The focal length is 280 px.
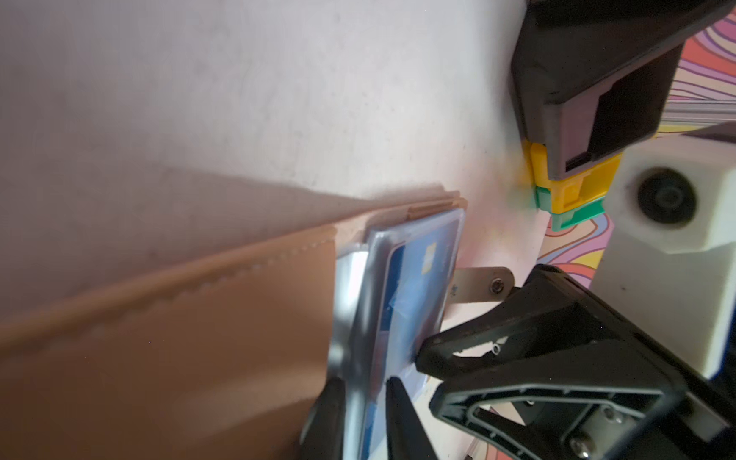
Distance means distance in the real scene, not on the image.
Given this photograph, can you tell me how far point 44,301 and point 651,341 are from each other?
0.630ft

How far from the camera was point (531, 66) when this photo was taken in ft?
0.49

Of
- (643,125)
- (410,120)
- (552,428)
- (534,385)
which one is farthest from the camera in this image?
(643,125)

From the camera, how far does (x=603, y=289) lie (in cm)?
15.1

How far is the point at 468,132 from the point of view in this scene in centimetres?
13.2

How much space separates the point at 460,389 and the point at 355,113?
0.10 m

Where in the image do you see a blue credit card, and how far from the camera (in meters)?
(413, 292), 0.109 meters

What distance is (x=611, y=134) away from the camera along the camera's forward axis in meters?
0.21

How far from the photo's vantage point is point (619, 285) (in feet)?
0.47

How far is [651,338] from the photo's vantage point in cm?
12.7

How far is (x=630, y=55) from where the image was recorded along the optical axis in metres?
0.12

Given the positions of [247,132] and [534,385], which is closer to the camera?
[247,132]

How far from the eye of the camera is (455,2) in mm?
89

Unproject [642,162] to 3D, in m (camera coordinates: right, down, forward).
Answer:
(0.111, -0.026, 0.116)

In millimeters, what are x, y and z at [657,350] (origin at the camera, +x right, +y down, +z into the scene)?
(124, 49, 122)

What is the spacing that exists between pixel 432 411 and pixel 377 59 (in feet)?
0.38

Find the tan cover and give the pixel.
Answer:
[152,358]

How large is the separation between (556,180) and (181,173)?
0.849 feet

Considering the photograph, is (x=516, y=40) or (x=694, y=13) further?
(x=516, y=40)
